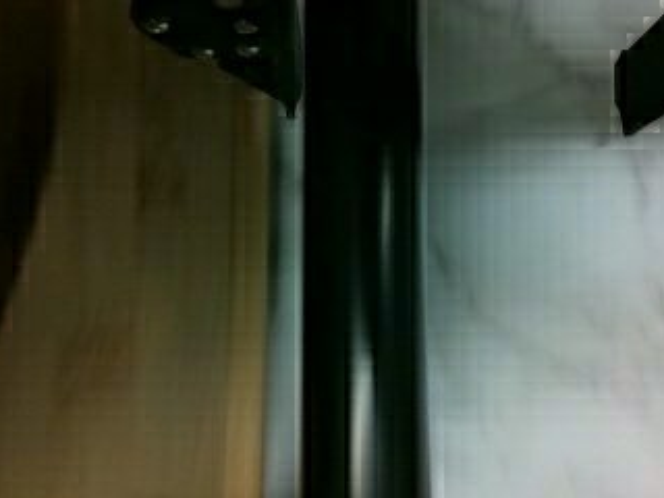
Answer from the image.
> Measure the straight-line distance from the spot at pixel (642, 164) to the spot at pixel (629, 301). In mm, please. Number only.
39
> Measure the straight-line distance from the spot at pixel (569, 469) to the spot at pixel (594, 52). In mm, please. Number only.
121
> Measure the straight-line distance from the spot at pixel (573, 395) to the spot at pixel (426, 202). In mm, please. Number only.
70
